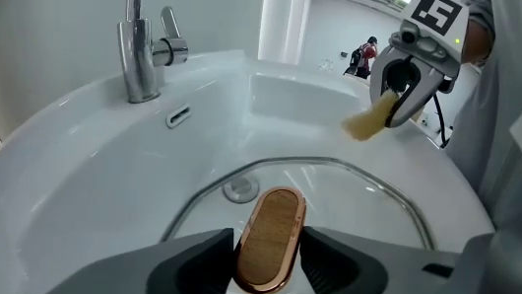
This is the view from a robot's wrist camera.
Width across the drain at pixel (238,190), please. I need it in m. Approx. 0.065 m
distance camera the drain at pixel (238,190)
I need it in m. Approx. 0.252 m
